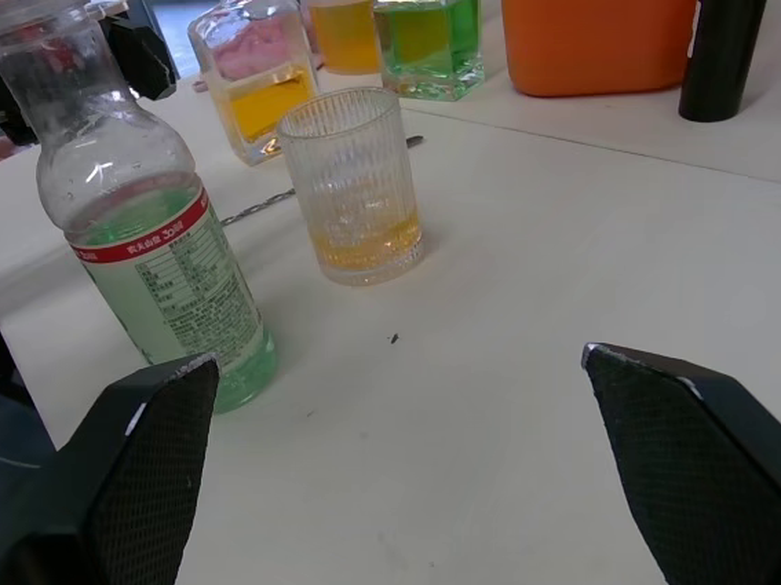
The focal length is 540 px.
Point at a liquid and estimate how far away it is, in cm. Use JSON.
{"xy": [181, 299], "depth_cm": 22.9}
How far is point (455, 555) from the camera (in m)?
0.18
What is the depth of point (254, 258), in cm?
36.9
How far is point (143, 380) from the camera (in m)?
0.08
